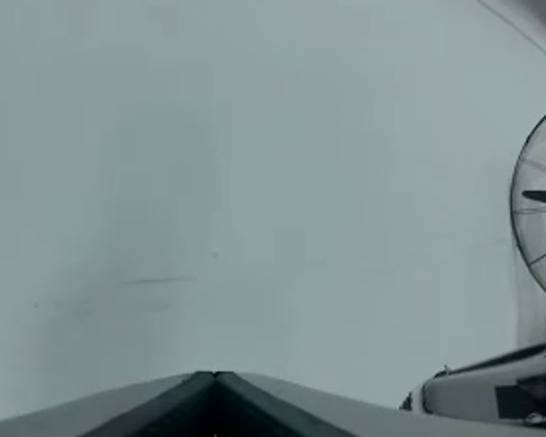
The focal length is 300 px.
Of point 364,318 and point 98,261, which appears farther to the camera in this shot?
point 364,318

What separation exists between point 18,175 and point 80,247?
163 millimetres

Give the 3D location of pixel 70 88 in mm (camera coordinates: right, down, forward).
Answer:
(-349, -241, 432)

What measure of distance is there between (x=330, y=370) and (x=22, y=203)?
0.64m

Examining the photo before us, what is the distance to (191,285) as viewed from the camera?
475 mm

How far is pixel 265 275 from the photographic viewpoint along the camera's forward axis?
53.5cm

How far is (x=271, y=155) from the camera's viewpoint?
579 millimetres

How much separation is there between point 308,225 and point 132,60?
1.529 feet

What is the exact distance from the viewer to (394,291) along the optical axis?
0.67 metres

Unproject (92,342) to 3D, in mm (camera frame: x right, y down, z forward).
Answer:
(-277, 198, 390)

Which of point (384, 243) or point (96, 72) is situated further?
point (384, 243)

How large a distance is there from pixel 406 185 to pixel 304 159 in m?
0.29

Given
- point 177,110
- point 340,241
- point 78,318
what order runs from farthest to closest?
point 340,241
point 177,110
point 78,318

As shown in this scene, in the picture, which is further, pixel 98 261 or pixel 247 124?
pixel 247 124

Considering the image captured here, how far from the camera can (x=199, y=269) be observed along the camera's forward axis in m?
0.48

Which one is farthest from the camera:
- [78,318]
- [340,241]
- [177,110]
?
[340,241]

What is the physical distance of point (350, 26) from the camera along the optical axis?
76.1cm

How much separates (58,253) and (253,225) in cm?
33.6

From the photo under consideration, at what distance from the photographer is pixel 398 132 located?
0.75m

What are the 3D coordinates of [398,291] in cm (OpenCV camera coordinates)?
(28.8, 16.1, 67.1)

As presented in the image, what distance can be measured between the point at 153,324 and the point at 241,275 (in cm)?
17.2

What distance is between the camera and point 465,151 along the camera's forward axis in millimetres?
887

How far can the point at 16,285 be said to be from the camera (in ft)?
1.15
